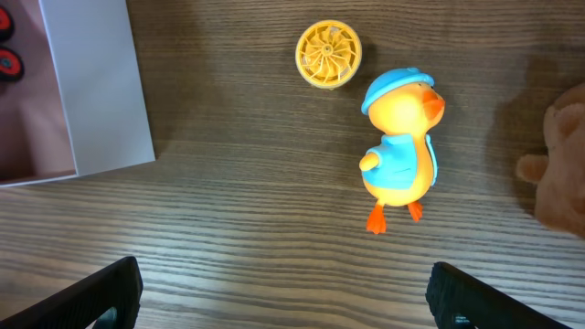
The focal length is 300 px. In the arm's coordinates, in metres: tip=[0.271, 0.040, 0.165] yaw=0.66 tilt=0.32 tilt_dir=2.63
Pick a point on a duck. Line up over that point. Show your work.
Duck: pixel (403, 105)
Where the gripper would land: (315, 176)
Offset right in the picture: about 0.062 m
Offset up in the picture: about 0.061 m
Picture right, in the arm's axes = (cos(yaw), sin(yaw)) = (cos(0.66), sin(0.66)) = (0.790, 0.613)
Picture up, in the arm's axes = (-sin(yaw), cos(yaw)) = (-0.613, 0.790)
Move = offset right * picture right + offset up * picture up = 0.062 * (0.790, 0.613) + 0.061 * (-0.613, 0.790) = (0.012, 0.086) m
Goal = tip + move = (0.271, 0.040) + (0.012, 0.086) = (0.283, 0.126) m
Distance to move = sqrt(0.012^2 + 0.086^2) = 0.087 m
Lined up to begin with (within 0.02 m)? 0.087 >= 0.02, so no
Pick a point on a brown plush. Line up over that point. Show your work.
Brown plush: pixel (555, 172)
Where the gripper would land: (315, 176)
Offset right in the picture: about 0.173 m
Offset up in the picture: about 0.014 m
Picture right, in the arm's axes = (cos(yaw), sin(yaw)) = (cos(0.66), sin(0.66)) = (0.790, 0.613)
Picture up, in the arm's axes = (-sin(yaw), cos(yaw)) = (-0.613, 0.790)
Move = offset right * picture right + offset up * picture up = 0.173 * (0.790, 0.613) + 0.014 * (-0.613, 0.790) = (0.128, 0.117) m
Goal = tip + move = (0.271, 0.040) + (0.128, 0.117) = (0.399, 0.157) m
Distance to move = sqrt(0.128^2 + 0.117^2) = 0.173 m
Lined up to begin with (within 0.02 m)? 0.173 >= 0.02, so no
